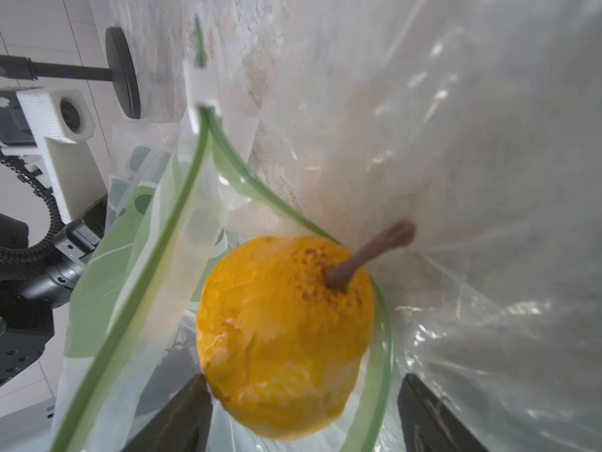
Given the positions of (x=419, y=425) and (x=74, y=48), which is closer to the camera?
(x=419, y=425)

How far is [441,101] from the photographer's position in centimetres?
7.4

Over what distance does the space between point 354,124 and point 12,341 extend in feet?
1.061

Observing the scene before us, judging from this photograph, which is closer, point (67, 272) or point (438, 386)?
point (438, 386)

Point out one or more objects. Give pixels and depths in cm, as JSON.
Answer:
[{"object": "yellow pear", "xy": [285, 336], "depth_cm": 7.2}]

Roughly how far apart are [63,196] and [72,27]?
2.267ft

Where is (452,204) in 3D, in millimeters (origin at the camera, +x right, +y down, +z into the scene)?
(46, -6, 77)

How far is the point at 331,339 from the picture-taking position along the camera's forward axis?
7.3 cm

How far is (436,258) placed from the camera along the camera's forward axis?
0.277 feet

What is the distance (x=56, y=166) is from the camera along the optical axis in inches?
7.28

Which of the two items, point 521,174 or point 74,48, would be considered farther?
point 74,48

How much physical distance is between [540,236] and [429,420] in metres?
0.055

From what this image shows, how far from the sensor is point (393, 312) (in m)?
0.104

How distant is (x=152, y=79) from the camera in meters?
0.314

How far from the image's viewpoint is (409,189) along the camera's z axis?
8.7 cm

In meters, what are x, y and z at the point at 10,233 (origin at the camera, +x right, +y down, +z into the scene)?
(-0.242, 0.005, 0.212)

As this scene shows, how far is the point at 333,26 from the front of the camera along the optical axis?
0.097 m

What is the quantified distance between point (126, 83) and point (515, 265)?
0.488 metres
